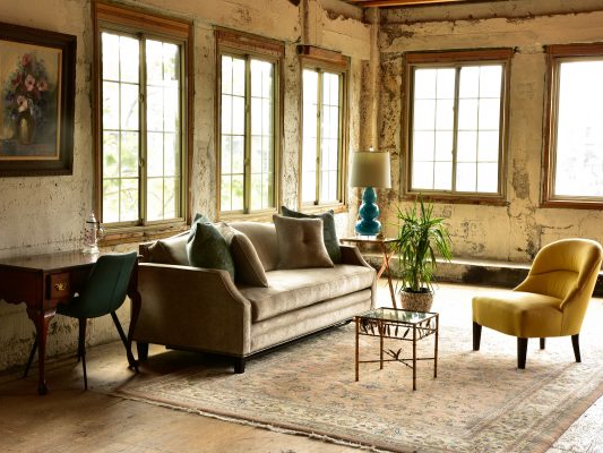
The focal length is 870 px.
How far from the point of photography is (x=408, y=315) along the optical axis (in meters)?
6.12

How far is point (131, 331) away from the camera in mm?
6215

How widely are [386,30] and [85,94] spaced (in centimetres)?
528

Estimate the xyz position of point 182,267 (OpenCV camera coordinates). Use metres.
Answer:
(-0.86, 0.30, 6.27)

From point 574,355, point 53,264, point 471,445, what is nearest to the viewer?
point 471,445

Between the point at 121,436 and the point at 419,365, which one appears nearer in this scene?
the point at 121,436

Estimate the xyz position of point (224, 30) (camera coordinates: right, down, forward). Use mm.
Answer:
(-718, -1831, 8064)

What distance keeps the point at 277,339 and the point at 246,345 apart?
0.47 metres

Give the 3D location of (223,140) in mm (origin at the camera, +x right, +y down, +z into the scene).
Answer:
(-746, -816, 8259)

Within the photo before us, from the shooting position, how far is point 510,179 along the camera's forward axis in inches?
406

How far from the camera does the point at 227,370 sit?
6132mm

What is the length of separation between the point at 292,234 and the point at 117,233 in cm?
156

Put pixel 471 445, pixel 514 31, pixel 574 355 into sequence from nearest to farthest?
1. pixel 471 445
2. pixel 574 355
3. pixel 514 31

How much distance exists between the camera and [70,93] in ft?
20.7

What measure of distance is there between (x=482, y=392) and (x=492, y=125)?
5371mm

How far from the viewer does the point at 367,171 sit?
8577mm

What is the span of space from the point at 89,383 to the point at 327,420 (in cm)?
173

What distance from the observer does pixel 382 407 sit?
17.5 feet

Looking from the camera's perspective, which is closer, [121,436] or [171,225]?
[121,436]

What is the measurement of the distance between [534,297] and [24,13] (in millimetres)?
4276

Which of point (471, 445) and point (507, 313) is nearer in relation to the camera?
point (471, 445)

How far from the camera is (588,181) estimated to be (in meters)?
10.0

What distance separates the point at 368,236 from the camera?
8.72m
